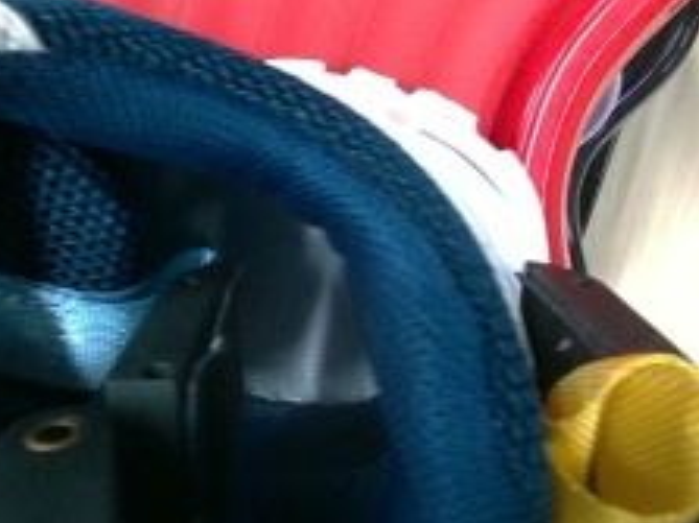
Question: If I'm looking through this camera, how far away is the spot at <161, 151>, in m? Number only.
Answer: 0.072

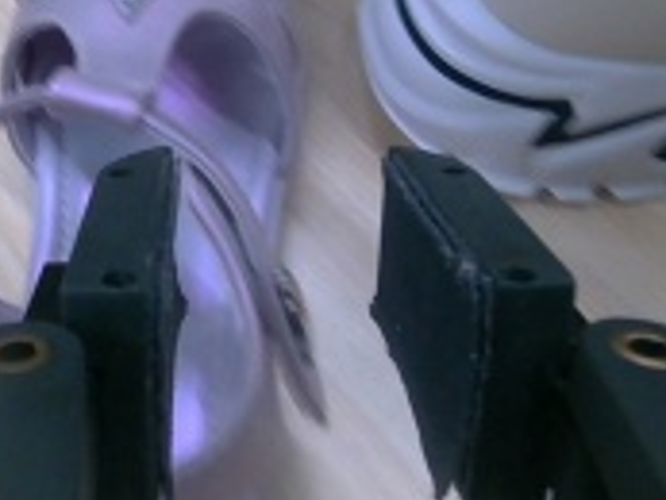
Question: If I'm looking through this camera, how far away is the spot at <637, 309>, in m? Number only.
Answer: 0.189

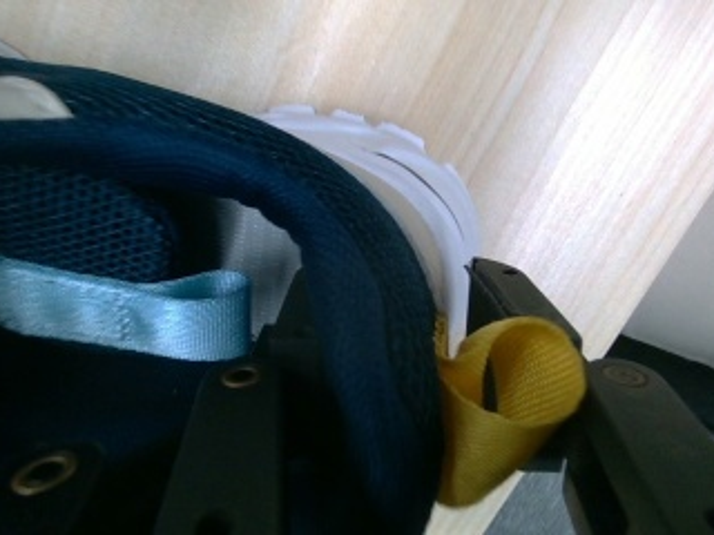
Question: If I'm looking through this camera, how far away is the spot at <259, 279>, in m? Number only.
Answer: 0.143

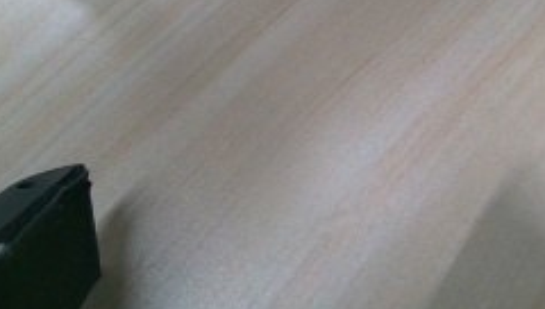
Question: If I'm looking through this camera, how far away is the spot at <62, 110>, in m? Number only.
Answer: 0.116

